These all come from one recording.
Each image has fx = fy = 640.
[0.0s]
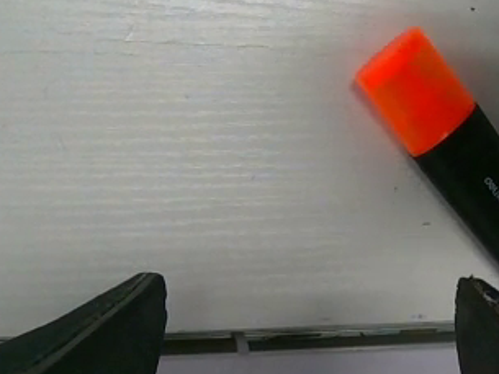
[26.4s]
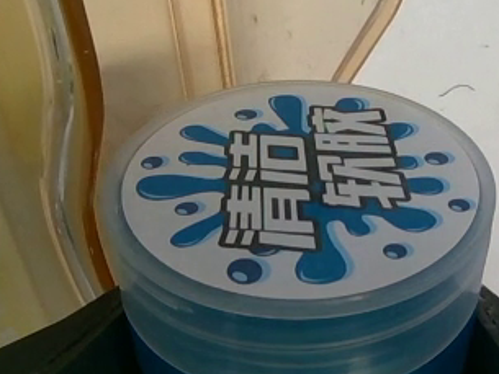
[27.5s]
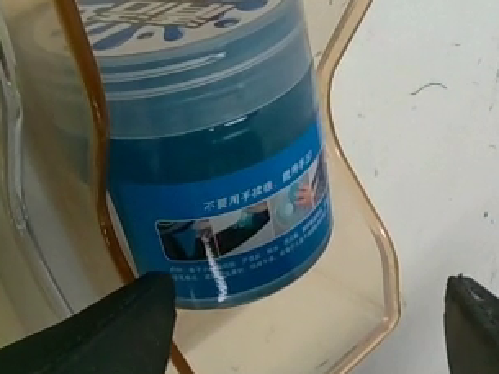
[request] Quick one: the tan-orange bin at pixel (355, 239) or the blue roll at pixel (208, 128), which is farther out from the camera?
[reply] The tan-orange bin, it's more distant.
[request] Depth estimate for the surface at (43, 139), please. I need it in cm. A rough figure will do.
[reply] It's about 18 cm away.
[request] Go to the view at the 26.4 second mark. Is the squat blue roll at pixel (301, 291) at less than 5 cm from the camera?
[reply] no
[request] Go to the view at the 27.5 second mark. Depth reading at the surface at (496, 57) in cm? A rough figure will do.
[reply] It's 33 cm away.
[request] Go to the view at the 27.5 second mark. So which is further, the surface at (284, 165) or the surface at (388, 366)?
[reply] The surface at (388, 366) is the farther one.
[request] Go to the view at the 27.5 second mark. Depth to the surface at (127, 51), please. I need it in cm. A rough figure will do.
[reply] I'd estimate 13 cm.
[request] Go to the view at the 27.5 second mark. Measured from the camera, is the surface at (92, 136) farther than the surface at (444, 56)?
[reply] no
